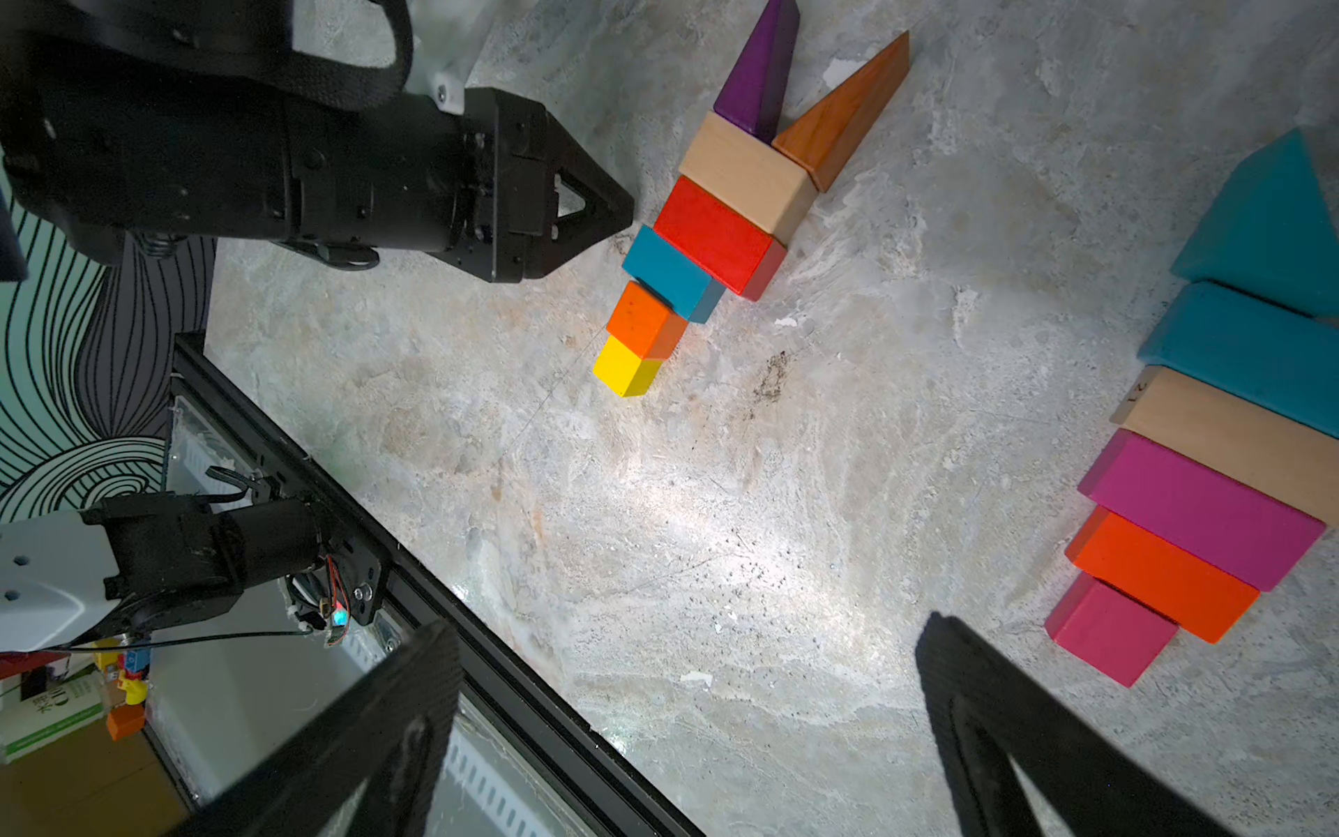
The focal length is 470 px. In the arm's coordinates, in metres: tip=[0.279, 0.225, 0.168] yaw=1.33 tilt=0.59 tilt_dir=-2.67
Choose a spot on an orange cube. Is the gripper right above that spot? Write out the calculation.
Orange cube: pixel (648, 326)
Spot straight below the gripper: (811, 511)
Offset right in the image ≈ -0.081 m
Offset up in the image ≈ 0.089 m
Image right, in the arm's axes = (cos(yaw), sin(yaw)) = (cos(1.33), sin(1.33)) = (0.238, 0.971)
Image up, in the arm's axes = (-sin(yaw), cos(yaw)) = (-0.971, 0.238)
Move = offset right × image right + offset up × image up = -0.081 × (0.238, 0.971) + 0.089 × (-0.971, 0.238) = (-0.106, -0.057) m
New position = tip + move = (0.279, 0.225) + (-0.106, -0.057) = (0.173, 0.168) m
Length of the move = √((-0.106)² + (-0.057)²) = 0.120 m
Lined up (within 0.02 m)? 0.120 ≥ 0.02, so no
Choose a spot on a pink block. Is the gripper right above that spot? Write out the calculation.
Pink block: pixel (1234, 527)
Spot straight below the gripper: (811, 511)
Offset right in the image ≈ 0.153 m
Offset up in the image ≈ 0.011 m, after correcting for the viewing angle (in raw pixels, the point is below the landing spot)
Image right, in the arm's axes = (cos(yaw), sin(yaw)) = (cos(1.33), sin(1.33)) = (0.238, 0.971)
Image up, in the arm's axes = (-sin(yaw), cos(yaw)) = (-0.971, 0.238)
Move = offset right × image right + offset up × image up = 0.153 × (0.238, 0.971) + 0.011 × (-0.971, 0.238) = (0.026, 0.151) m
New position = tip + move = (0.279, 0.225) + (0.026, 0.151) = (0.305, 0.376) m
Length of the move = √(0.026² + 0.151²) = 0.153 m
Lined up (within 0.02 m)? 0.153 ≥ 0.02, so no
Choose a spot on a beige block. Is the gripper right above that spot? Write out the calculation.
Beige block: pixel (736, 167)
Spot straight below the gripper: (811, 511)
Offset right in the image ≈ -0.031 m
Offset up in the image ≈ 0.157 m
Image right, in the arm's axes = (cos(yaw), sin(yaw)) = (cos(1.33), sin(1.33)) = (0.238, 0.971)
Image up, in the arm's axes = (-sin(yaw), cos(yaw)) = (-0.971, 0.238)
Move = offset right × image right + offset up × image up = -0.031 × (0.238, 0.971) + 0.157 × (-0.971, 0.238) = (-0.160, 0.007) m
New position = tip + move = (0.279, 0.225) + (-0.160, 0.007) = (0.119, 0.232) m
Length of the move = √((-0.160)² + 0.007²) = 0.160 m
Lined up (within 0.02 m)? 0.160 ≥ 0.02, so no
